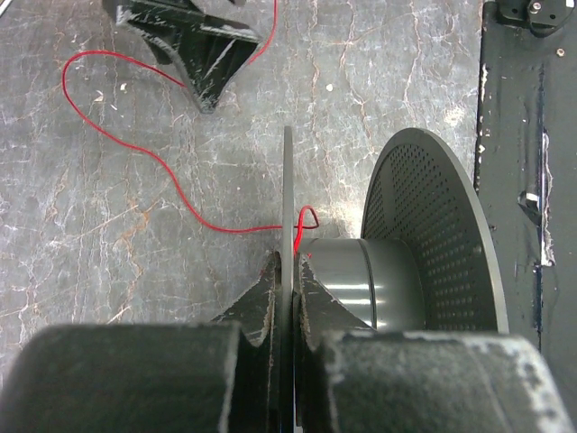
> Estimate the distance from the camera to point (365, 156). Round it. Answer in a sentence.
I'd estimate 34 cm.
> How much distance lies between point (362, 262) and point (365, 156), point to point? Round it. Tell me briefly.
18 cm
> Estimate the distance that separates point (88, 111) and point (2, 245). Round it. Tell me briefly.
Somewhere around 14 cm.
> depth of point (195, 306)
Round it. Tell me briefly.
Roughly 30 cm from the viewpoint.
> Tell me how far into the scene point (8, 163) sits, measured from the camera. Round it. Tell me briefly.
33 cm.
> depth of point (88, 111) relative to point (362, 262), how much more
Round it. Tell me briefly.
15 cm.
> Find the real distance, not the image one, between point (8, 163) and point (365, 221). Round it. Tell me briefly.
Best guess: 33 cm.
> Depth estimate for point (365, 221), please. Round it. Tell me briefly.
Roughly 26 cm from the viewpoint.
